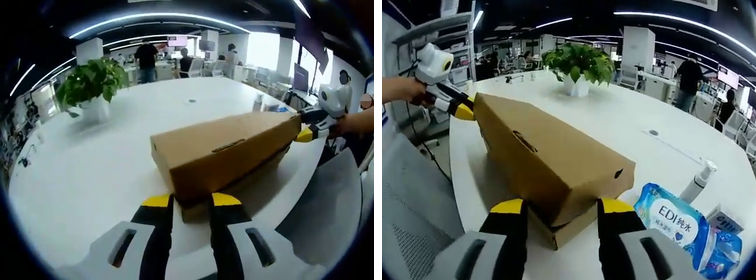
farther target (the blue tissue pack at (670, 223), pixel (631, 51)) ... pixel (631, 51)
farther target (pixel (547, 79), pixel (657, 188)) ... pixel (547, 79)
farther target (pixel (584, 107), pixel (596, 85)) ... pixel (596, 85)
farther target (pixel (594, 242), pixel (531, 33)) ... pixel (531, 33)
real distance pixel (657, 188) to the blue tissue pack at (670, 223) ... 0.073 meters
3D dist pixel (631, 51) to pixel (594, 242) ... 5.888 meters
